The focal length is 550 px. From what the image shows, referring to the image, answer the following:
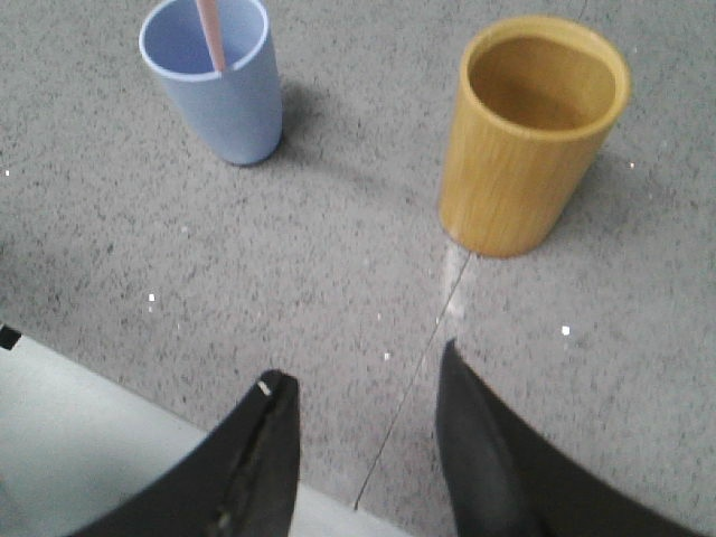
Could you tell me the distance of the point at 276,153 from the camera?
421mm

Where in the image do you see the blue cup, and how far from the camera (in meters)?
(215, 84), 0.320 meters

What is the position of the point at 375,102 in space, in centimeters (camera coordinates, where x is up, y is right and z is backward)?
(12.1, 1.7, -43.8)

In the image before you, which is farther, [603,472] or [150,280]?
[150,280]

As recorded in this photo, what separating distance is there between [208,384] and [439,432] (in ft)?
0.852

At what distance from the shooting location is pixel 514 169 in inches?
11.02

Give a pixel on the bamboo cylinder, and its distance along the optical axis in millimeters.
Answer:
[531, 133], 256 millimeters

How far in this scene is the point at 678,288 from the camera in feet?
1.167

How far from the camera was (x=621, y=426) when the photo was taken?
32.0 centimetres

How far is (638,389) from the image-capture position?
329 millimetres

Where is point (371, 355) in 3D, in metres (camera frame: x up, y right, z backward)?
(-0.063, 0.011, -0.347)

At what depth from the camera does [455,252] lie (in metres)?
0.375

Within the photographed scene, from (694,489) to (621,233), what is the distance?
0.160 metres

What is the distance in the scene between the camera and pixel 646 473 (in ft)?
1.012

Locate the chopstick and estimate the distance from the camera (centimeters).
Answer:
[209,31], 25.9 centimeters

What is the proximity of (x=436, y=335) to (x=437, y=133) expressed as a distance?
6.30 inches

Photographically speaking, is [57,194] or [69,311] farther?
[57,194]

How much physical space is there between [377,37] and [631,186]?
23.5 cm

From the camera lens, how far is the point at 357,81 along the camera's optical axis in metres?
0.449

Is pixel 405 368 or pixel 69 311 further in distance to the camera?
pixel 69 311
